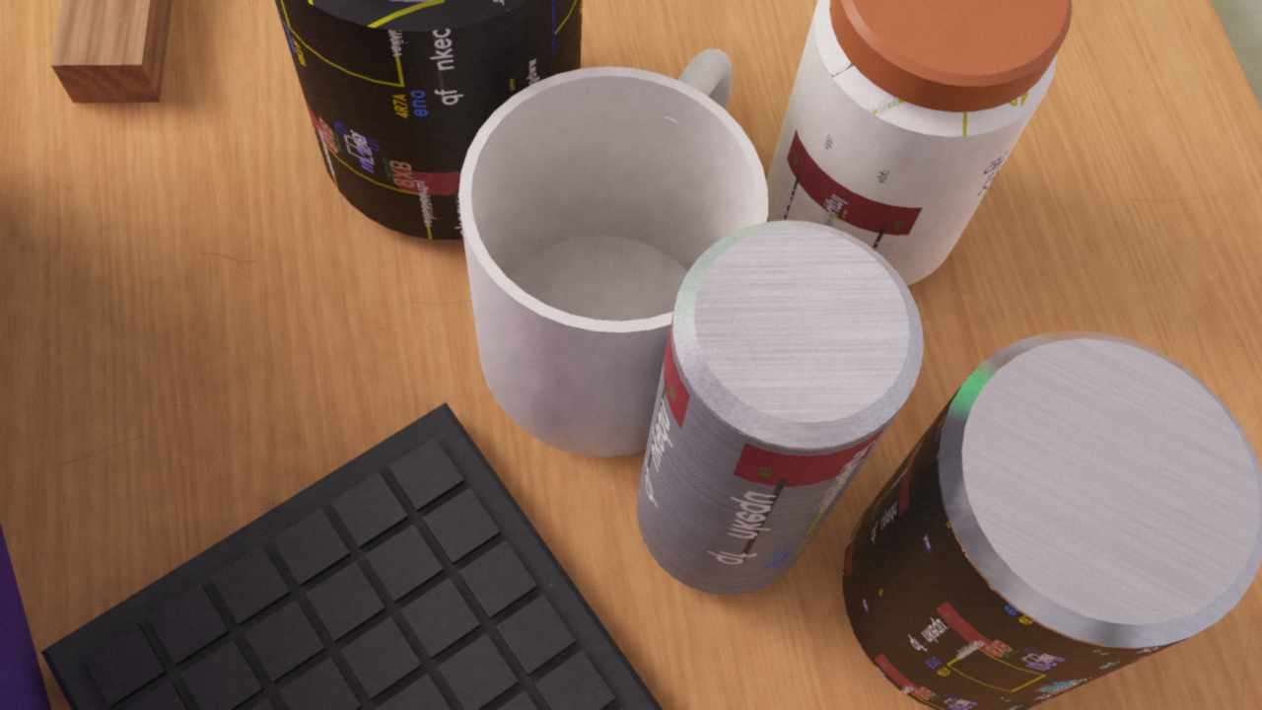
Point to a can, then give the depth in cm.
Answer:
(1054,527), 26.7 cm

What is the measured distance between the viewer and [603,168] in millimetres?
375

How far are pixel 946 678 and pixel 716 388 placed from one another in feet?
0.411

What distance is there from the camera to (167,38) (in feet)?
1.440

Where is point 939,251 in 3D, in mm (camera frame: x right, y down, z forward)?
(98, -33, 394)

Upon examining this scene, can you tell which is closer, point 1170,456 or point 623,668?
point 1170,456

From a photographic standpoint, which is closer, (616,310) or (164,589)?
(164,589)

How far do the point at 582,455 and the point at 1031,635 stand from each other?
0.156 meters

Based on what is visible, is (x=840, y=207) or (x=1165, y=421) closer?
(x=1165, y=421)

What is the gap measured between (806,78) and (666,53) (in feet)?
0.363

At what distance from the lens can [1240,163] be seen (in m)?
0.444

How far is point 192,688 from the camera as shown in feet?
1.091

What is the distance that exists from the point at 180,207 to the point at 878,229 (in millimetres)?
228

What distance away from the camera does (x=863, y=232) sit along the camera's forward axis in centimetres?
37.5

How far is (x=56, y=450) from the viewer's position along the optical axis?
0.375 metres

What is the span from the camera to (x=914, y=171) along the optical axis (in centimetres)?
34.2

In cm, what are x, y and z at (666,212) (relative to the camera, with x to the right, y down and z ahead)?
(1.1, -4.5, 38.9)

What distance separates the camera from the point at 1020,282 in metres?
0.418
